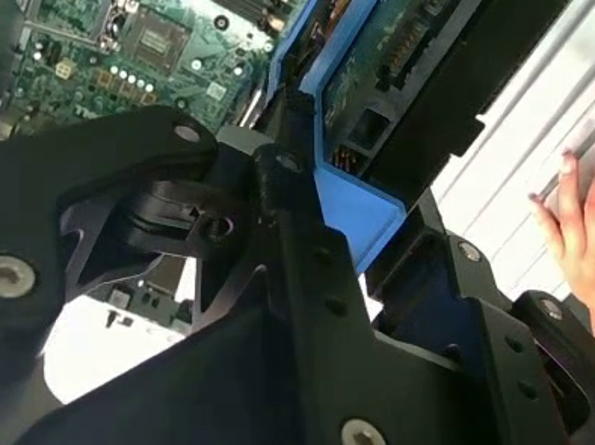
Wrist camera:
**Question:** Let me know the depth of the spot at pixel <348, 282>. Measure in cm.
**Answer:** 9.0

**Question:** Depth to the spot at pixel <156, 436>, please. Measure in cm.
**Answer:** 6.6

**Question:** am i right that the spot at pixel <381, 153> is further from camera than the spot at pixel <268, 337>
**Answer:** Yep.

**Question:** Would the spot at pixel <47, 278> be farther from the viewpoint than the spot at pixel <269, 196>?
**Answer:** Nope.

